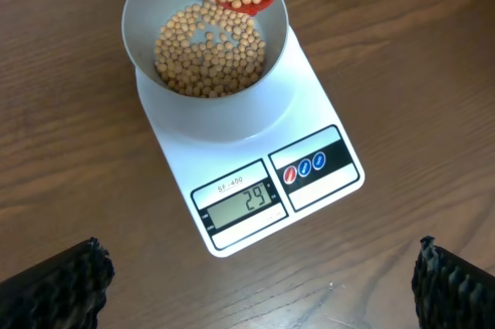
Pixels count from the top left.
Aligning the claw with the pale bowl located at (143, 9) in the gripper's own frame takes 9 centimetres to the left and 6 centimetres up.
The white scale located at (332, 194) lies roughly 20 centimetres from the fingertips.
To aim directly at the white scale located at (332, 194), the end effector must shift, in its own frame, down.
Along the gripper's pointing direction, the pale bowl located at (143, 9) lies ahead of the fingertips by 20 centimetres.
